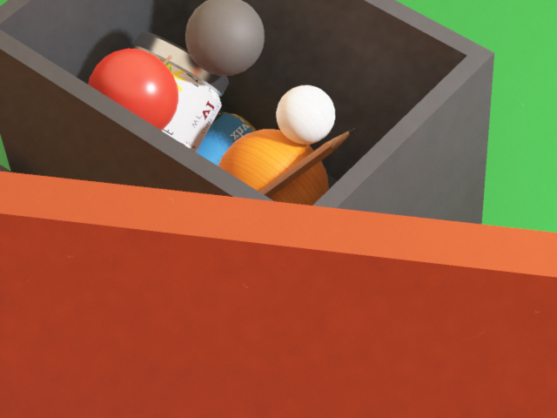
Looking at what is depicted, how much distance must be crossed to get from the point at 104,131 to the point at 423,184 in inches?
8.57

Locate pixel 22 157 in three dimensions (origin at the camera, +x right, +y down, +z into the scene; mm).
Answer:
(-191, -39, 1176)

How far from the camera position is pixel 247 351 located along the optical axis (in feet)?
2.077

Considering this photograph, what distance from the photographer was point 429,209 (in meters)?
1.097

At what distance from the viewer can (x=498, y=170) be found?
1272 millimetres

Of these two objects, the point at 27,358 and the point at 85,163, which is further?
the point at 85,163

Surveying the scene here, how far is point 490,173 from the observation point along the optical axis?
1.270m

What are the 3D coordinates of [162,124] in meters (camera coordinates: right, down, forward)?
(-0.081, -0.059, 1.095)

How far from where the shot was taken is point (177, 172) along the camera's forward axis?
101.6 cm

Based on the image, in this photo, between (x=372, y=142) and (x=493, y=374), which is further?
(x=372, y=142)

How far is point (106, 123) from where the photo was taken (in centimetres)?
104.0

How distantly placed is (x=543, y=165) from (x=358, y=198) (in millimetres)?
325

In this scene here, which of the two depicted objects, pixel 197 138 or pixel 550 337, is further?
pixel 197 138

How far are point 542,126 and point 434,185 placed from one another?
0.813 ft

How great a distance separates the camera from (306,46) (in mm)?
1175

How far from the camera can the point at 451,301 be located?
581 millimetres

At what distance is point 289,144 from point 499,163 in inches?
9.51
